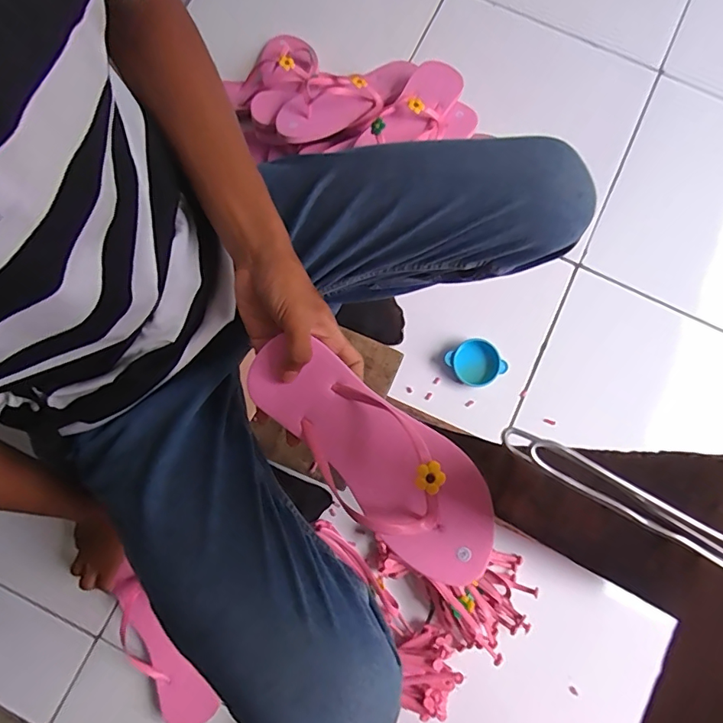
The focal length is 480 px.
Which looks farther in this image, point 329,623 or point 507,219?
point 507,219

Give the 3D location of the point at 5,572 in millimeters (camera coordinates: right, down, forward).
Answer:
(-492, 291, 669)

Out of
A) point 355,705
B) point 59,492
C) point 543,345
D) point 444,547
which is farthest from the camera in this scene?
point 543,345

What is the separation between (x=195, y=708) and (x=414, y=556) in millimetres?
447

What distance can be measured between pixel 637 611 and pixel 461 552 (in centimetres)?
40.8

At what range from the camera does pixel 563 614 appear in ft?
2.148

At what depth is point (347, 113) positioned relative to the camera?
0.684 m

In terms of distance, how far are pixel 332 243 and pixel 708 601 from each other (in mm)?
373

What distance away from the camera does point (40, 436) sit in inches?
17.07

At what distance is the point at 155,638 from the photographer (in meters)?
0.644

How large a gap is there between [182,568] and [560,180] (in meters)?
0.417

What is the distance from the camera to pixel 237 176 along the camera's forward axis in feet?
1.284

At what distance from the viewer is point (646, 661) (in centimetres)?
63.8

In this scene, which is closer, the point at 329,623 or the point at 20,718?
the point at 329,623

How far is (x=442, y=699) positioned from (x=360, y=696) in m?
0.381

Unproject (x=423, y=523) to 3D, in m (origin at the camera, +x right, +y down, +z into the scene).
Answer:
(0.047, 0.125, 0.372)

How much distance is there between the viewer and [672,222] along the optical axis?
1.056 m

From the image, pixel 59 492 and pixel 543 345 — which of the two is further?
pixel 543 345

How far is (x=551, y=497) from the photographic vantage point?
350 millimetres

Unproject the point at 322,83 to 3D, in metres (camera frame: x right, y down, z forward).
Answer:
(-0.057, -0.401, 0.698)

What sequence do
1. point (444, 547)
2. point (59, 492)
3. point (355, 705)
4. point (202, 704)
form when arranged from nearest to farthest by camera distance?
point (355, 705)
point (444, 547)
point (59, 492)
point (202, 704)

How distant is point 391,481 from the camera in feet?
1.290

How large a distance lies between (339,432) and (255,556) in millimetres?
112
